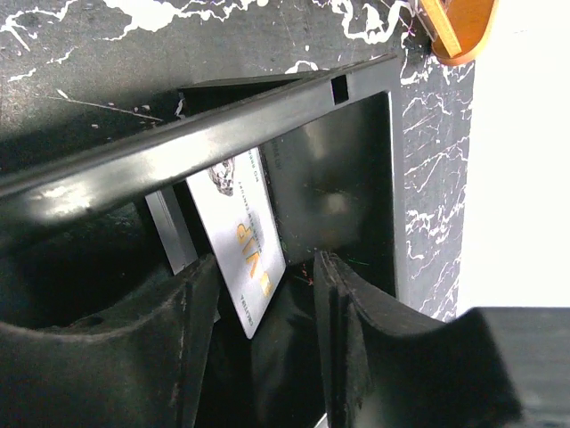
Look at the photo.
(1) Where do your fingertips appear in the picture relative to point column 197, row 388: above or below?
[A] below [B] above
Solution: [B]
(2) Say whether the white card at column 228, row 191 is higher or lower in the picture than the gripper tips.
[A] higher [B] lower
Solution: [A]
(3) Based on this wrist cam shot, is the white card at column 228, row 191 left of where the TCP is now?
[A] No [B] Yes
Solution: [B]
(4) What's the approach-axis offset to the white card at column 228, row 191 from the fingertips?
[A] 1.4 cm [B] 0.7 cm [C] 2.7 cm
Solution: [C]
